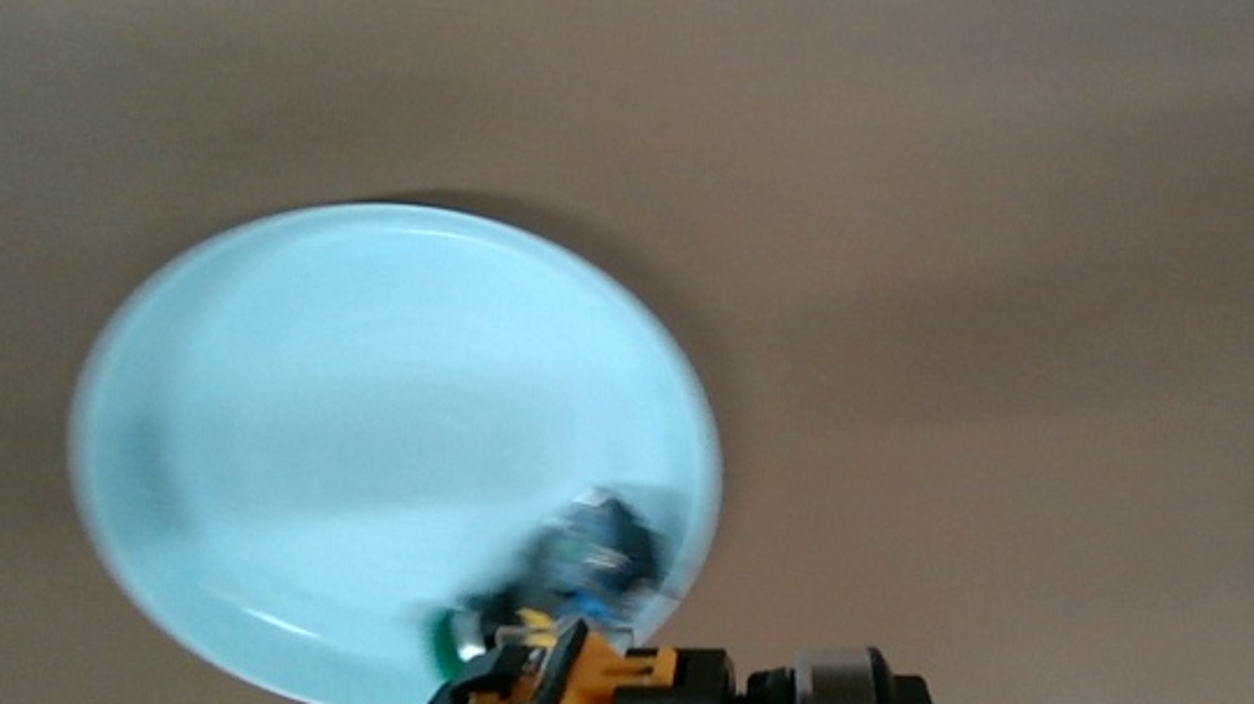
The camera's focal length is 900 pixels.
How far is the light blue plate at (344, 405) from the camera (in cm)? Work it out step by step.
Physical size ≈ 18.6 cm
Edges: (110, 566), (656, 321)
Size in the image = √((656 - 110)² + (566 - 321)²) = 598 px
Distance from the camera = focal length × physical size / size in the image = 900 × 18.6 / 598 = 28.0 cm
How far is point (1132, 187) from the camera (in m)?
0.29
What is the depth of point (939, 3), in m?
0.26
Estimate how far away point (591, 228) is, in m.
0.27
